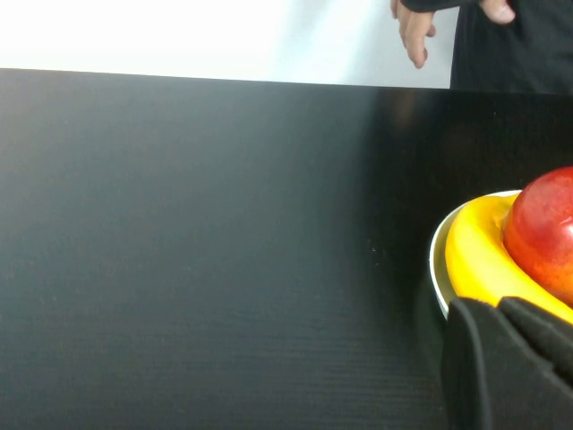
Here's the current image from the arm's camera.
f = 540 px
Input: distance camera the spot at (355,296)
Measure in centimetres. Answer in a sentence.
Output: From where the picture was taken, the spot at (355,296) is about 32.6 cm away.
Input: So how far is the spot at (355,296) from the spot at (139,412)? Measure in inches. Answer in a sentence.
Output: The direct distance between the spot at (355,296) and the spot at (139,412) works out to 5.4 in.
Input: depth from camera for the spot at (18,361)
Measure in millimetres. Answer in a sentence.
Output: The spot at (18,361) appears at a camera distance of 288 mm.
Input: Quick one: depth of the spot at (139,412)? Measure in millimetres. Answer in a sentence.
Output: In this image, the depth of the spot at (139,412) is roughly 268 mm.
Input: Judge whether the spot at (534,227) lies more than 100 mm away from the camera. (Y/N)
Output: Y
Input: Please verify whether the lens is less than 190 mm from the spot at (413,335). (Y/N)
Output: N
